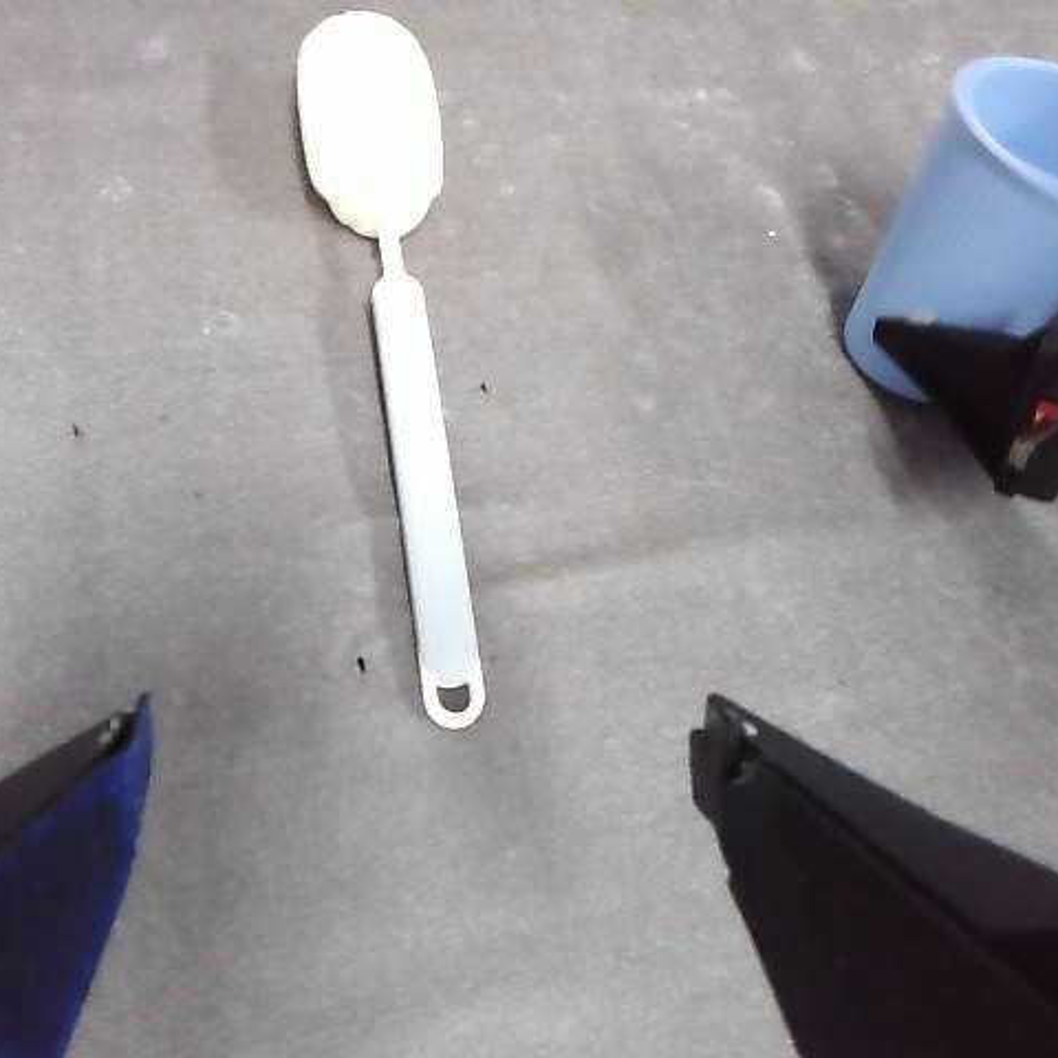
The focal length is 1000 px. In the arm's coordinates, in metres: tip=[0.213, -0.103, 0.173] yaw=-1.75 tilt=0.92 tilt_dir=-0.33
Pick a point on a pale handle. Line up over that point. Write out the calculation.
Pale handle: pixel (446, 640)
Going straight down, the gripper lands at: (309, 944)
Error right in the picture ≈ 0.036 m
Error up in the picture ≈ 0.086 m
Picture right, in the arm's axes = (cos(yaw), sin(yaw)) = (cos(-1.75), sin(-1.75)) = (-0.178, -0.984)
Picture up, in the arm's axes = (-sin(yaw), cos(yaw)) = (0.984, -0.178)
Move = error right × picture right + error up × picture up = 0.036 × (-0.178, -0.984) + 0.086 × (0.984, -0.178) = (0.078, -0.051) m
Goal = tip + move = (0.213, -0.103) + (0.078, -0.051) = (0.291, -0.154) m
Length of the move = √(0.078² + (-0.051)²) = 0.093 m
Lined up before moving (within 0.02 m)? 0.093 ≥ 0.02, so no
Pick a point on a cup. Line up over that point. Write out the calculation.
Cup: pixel (1006, 219)
Going straight down, the gripper lands at: (309, 944)
Error right in the picture ≈ 0.213 m
Error up in the picture ≈ 0.217 m
Picture right, in the arm's axes = (cos(yaw), sin(yaw)) = (cos(-1.75), sin(-1.75)) = (-0.178, -0.984)
Picture up, in the arm's axes = (-sin(yaw), cos(yaw)) = (0.984, -0.178)
Move = error right × picture right + error up × picture up = 0.213 × (-0.178, -0.984) + 0.217 × (0.984, -0.178) = (0.176, -0.248) m
Goal = tip + move = (0.213, -0.103) + (0.176, -0.248) = (0.389, -0.351) m
Length of the move = √(0.176² + (-0.248)²) = 0.304 m
Lined up before moving (within 0.02 m)? 0.304 ≥ 0.02, so no
